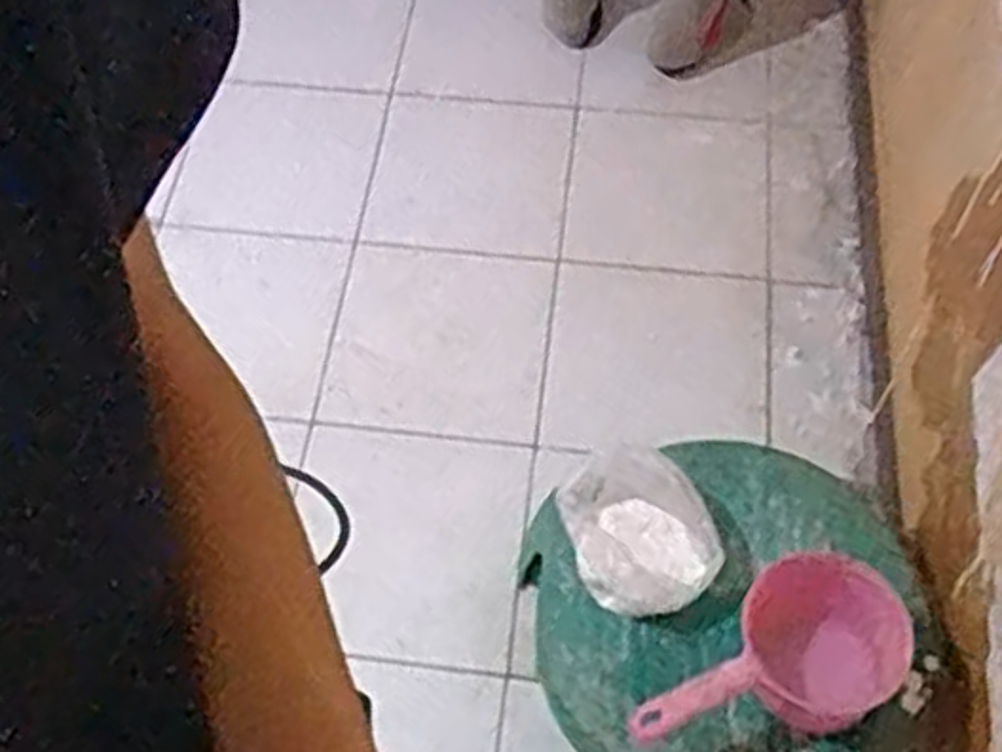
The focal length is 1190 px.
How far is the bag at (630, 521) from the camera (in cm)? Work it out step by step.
Opposite edges: (608, 448), (671, 613)
Physical size ≈ 17.0 cm
Size in the image = √((671 - 608)² + (613 - 448)²) = 177 px
Distance = focal length · physical size / size in the image = 1190 · 17.0 / 177 = 114.3 cm
